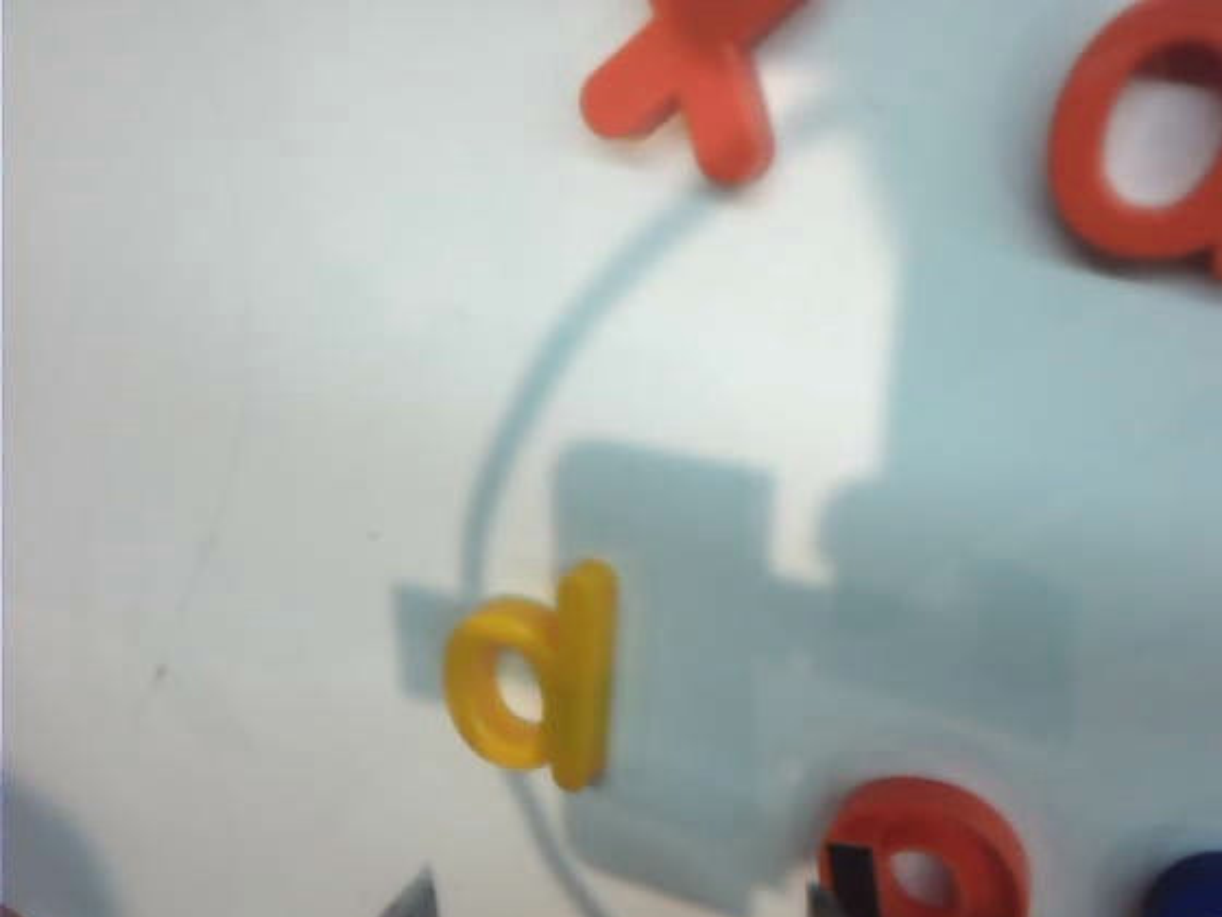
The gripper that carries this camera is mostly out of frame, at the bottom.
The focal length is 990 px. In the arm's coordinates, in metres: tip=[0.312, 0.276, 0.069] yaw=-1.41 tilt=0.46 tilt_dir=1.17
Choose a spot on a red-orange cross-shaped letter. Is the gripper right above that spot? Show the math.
Red-orange cross-shaped letter: pixel (686, 64)
Going straight down, the gripper lands at: (747, 742)
Error right in the image ≈ -0.006 m
Error up in the image ≈ 0.077 m
Image right, in the arm's axes = (cos(yaw), sin(yaw)) = (cos(-1.41), sin(-1.41)) = (0.160, -0.987)
Image up, in the arm's axes = (-sin(yaw), cos(yaw)) = (0.987, 0.160)
Move = error right · image right + error up · image up = -0.006 · (0.160, -0.987) + 0.077 · (0.987, 0.160) = (0.075, 0.018) m
New position = tip + move = (0.312, 0.276) + (0.075, 0.018) = (0.387, 0.294) m
Length of the move = √(0.075² + 0.018²) = 0.077 m
Lined up (within 0.02 m)? 0.077 ≥ 0.02, so no
